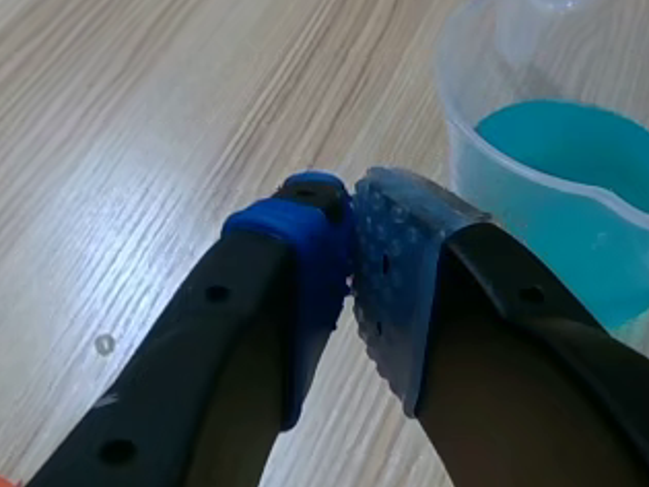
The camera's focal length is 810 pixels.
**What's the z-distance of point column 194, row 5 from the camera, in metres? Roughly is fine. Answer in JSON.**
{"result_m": 0.37}

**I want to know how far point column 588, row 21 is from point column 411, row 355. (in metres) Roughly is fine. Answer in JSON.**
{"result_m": 0.19}

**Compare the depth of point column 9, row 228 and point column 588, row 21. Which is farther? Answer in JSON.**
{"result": "point column 9, row 228"}

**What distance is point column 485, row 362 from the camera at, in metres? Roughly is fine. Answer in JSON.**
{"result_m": 0.09}

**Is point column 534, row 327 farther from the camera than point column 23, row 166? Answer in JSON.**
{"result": false}

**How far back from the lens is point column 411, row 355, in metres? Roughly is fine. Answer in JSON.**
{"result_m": 0.11}

